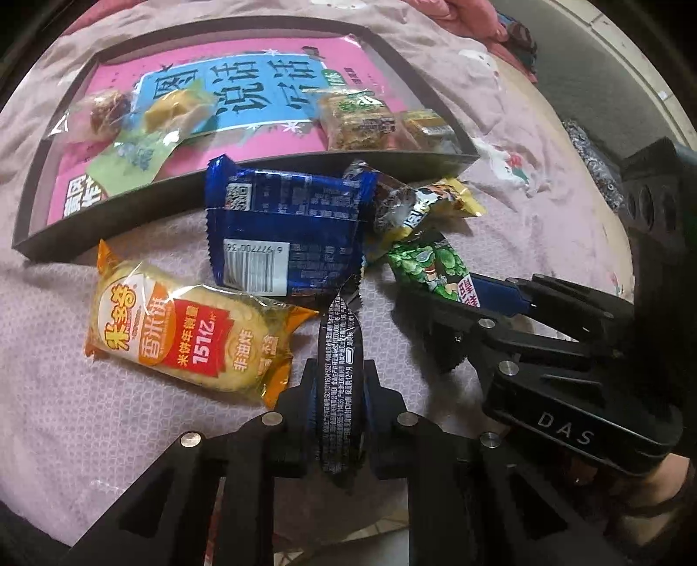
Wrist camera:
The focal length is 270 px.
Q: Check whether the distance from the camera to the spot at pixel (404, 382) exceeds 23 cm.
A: No.
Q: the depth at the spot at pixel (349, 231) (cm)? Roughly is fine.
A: 11 cm.
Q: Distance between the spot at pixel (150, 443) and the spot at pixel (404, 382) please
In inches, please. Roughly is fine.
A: 5 in.
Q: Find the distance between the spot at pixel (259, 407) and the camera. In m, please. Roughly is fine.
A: 0.11 m.
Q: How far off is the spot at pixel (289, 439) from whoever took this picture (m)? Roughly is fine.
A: 0.07 m.
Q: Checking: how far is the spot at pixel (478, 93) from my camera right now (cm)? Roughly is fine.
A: 25 cm.
